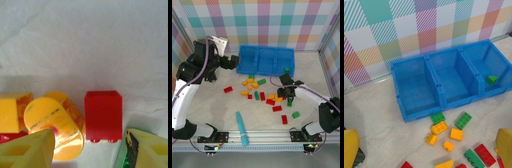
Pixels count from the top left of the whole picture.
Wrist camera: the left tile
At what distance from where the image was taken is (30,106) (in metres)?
0.120

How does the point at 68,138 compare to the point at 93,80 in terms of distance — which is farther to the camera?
the point at 93,80

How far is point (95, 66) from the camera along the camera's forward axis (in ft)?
0.468

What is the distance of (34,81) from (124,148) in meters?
0.116

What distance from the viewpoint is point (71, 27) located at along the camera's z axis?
0.140 metres

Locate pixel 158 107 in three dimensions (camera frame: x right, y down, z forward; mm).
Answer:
(79, 25, 142)

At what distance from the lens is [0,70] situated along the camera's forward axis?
0.499 ft

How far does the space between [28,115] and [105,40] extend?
0.334ft

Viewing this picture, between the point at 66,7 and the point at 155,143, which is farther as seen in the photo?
the point at 66,7

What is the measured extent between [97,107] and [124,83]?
45mm

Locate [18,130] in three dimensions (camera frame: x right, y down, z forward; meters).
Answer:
(-0.059, 0.042, 0.124)

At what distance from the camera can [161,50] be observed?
0.444ft

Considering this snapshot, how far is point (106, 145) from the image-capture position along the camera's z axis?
152 millimetres

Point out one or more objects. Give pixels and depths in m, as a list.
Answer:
- red brick [104, 115]: 0.116 m
- yellow brick [56, 126]: 0.119 m

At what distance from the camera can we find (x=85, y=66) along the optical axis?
144mm

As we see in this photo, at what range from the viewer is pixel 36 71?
14.9 cm

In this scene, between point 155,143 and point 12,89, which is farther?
point 12,89

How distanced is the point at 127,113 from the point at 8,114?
11.6 centimetres
